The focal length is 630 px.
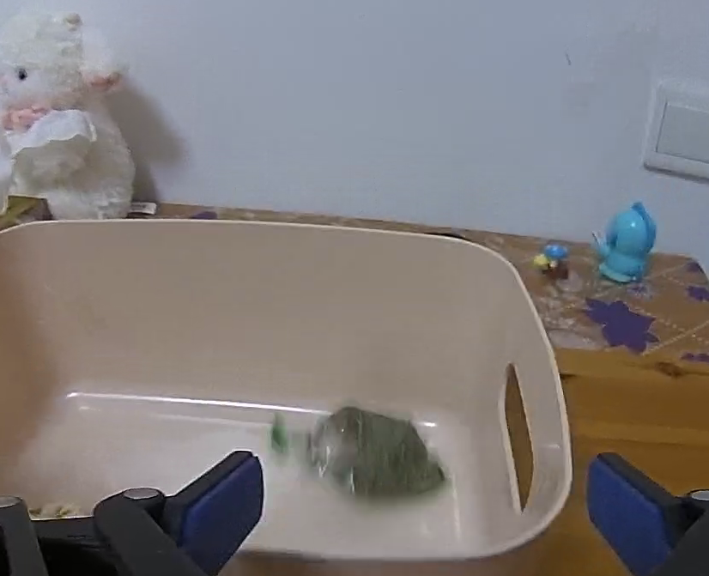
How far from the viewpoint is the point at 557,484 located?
0.564ft

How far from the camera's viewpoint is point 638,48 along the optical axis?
1.684 feet

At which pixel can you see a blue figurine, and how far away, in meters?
[625, 243], 0.516 meters

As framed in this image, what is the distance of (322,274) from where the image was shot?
334 millimetres

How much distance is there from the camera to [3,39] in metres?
0.498

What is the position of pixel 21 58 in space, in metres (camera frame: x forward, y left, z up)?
(0.497, 0.305, 0.206)

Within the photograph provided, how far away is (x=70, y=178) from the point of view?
533mm

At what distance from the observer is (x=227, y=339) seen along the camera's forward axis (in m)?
0.355

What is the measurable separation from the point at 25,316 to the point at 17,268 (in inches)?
1.16

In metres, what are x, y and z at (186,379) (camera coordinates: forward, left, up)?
(0.368, 0.100, -0.053)

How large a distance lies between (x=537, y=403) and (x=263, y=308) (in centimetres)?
16.9

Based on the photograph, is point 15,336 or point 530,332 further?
point 15,336

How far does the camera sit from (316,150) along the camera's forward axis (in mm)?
611

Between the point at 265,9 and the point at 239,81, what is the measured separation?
75 millimetres

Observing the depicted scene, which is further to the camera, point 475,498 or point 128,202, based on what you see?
point 128,202

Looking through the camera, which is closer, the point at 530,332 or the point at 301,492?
the point at 530,332

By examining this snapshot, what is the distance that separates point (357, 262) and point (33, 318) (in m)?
0.197

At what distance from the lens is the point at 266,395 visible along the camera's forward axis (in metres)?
0.367
